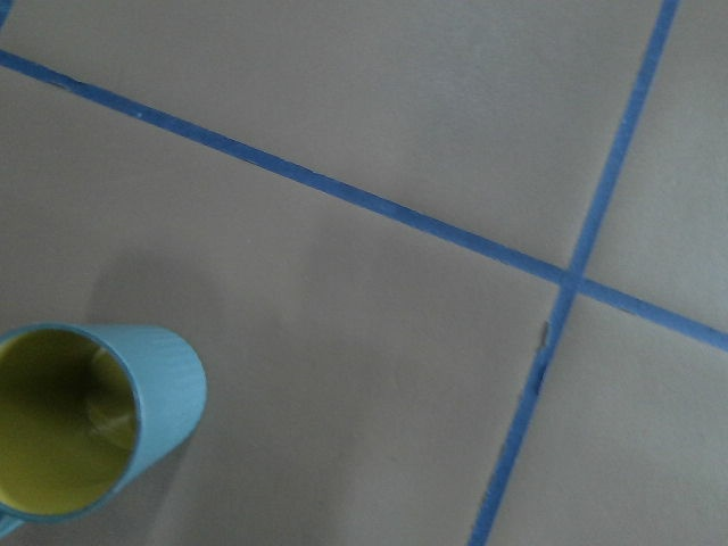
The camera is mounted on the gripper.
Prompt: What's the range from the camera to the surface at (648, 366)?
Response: ~0.328 m

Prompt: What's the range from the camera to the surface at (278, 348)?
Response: ~0.328 m

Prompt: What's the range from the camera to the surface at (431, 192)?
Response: ~0.334 m

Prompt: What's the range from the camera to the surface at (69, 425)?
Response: ~0.294 m

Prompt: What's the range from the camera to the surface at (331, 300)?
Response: ~0.330 m

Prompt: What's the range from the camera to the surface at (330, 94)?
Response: ~0.338 m

